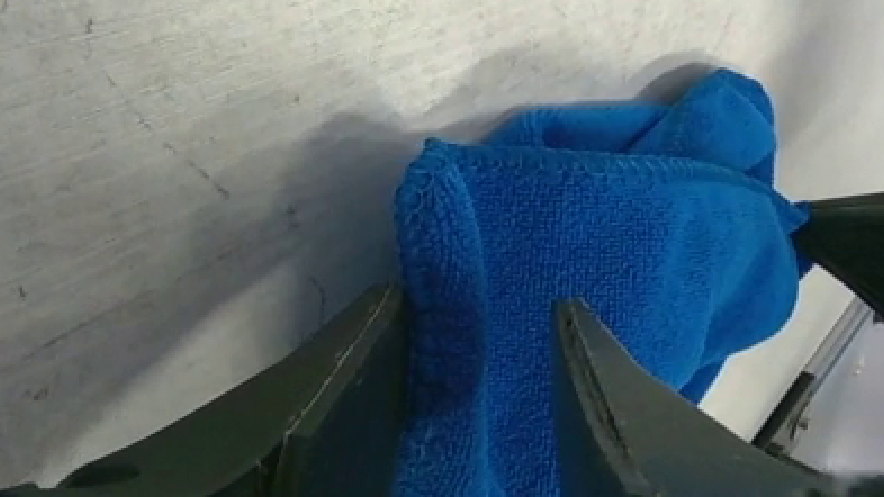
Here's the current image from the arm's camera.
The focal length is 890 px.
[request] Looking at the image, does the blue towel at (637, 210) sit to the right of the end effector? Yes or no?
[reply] Yes.
